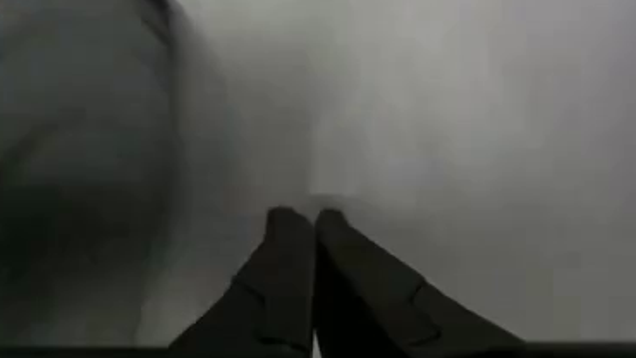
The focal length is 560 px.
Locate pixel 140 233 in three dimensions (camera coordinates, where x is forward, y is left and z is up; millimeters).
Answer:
(123, 40, -12)

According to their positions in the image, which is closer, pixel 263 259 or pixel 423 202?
pixel 263 259

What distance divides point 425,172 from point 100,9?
0.075 m

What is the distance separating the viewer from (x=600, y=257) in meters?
0.104

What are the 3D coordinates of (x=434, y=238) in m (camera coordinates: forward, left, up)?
(0.108, -0.021, -0.011)

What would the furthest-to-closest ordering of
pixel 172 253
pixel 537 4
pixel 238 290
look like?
pixel 172 253, pixel 537 4, pixel 238 290

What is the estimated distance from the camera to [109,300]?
123mm

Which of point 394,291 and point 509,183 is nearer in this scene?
point 394,291

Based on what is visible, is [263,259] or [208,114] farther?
[208,114]

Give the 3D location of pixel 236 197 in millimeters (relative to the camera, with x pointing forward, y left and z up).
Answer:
(116, 17, -4)

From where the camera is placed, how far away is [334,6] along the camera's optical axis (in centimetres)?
10.7

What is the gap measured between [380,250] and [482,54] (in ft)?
0.136

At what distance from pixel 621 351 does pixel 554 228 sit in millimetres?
70

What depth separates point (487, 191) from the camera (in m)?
0.105

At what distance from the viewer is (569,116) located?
10.0 centimetres

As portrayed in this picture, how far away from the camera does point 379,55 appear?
10.6 centimetres

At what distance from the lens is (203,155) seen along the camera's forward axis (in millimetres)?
117

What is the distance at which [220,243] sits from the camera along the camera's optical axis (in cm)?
11.9

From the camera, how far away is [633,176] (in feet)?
0.325

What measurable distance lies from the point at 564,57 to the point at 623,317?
1.87 inches

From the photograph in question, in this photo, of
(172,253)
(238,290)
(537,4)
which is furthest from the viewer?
(172,253)

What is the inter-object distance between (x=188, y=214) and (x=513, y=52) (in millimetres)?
72

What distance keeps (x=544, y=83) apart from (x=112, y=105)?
0.280 feet
